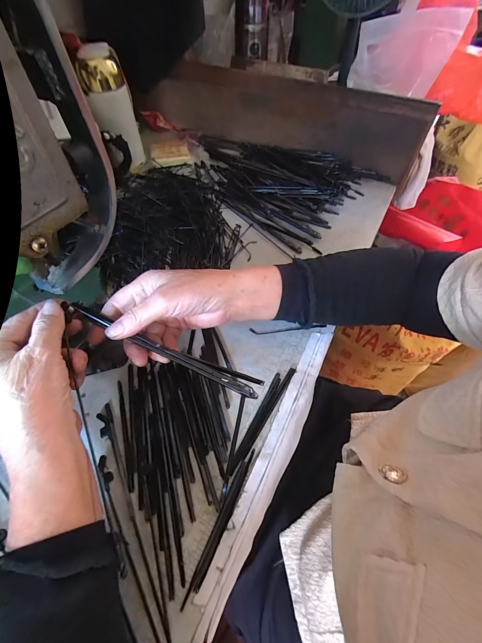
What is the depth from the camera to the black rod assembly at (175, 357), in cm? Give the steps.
Edge pixels: (68, 304), (260, 385)
Physical span parallel to the image plane ≈ 18.3 cm
Span in the image = √((260 - 68)² + (385 - 304)²) = 208 px
Focal length ≈ 280 px
Distance from the camera = focal length · physical span / span in the image = 280 · 18.3 / 208 = 24.6 cm
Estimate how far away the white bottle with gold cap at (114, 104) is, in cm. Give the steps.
Edge pixels: (88, 43), (133, 167)
Physical span parallel to the image plane ≈ 21.1 cm
Span in the image = √((133 - 88)² + (167 - 43)²) = 132 px
Distance from the camera = focal length · physical span / span in the image = 280 · 21.1 / 132 = 44.8 cm
